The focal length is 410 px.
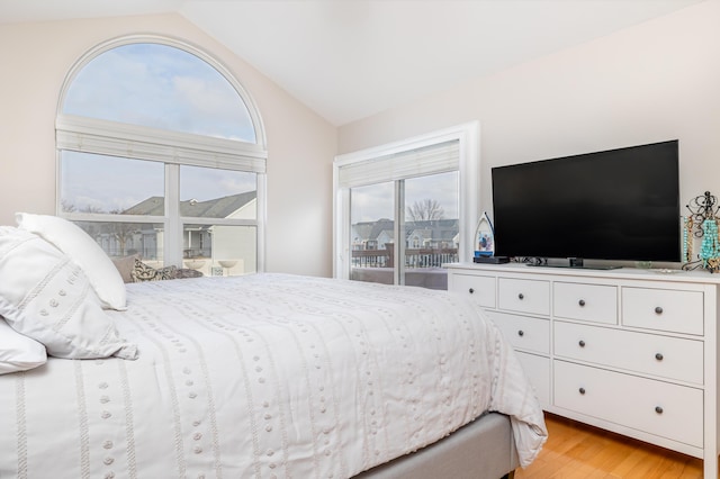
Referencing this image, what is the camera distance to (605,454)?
2.07 m

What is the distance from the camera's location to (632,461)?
2006 millimetres

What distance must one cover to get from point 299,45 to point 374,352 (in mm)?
3201

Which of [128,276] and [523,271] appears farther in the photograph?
[128,276]

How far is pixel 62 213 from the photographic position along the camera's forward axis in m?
3.21

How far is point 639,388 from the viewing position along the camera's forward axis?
205 cm

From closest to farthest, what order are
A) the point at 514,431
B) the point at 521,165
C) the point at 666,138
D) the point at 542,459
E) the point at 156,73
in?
1. the point at 514,431
2. the point at 542,459
3. the point at 666,138
4. the point at 521,165
5. the point at 156,73

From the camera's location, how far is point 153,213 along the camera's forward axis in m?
3.64

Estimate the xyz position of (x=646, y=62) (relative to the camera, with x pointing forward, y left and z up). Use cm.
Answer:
(248, -171, 106)

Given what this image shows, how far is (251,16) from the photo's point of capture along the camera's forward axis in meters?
3.44

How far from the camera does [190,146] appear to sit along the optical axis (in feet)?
12.5

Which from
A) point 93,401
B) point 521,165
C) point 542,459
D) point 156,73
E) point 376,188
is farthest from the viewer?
point 376,188

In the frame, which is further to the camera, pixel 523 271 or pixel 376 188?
pixel 376 188

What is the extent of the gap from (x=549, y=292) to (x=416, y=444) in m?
1.50

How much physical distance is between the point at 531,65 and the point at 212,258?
10.4 ft

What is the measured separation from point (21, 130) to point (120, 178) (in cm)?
71

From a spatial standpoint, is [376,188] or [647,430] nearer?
[647,430]

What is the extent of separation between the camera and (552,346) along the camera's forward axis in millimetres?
2391

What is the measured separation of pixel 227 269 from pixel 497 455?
313 cm

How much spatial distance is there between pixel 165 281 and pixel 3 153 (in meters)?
1.55

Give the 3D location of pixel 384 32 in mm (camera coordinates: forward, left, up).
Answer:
(3221, -188, 1612)

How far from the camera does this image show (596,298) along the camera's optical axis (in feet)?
7.25

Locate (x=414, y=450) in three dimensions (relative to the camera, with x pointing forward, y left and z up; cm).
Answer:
(127, -17, -65)
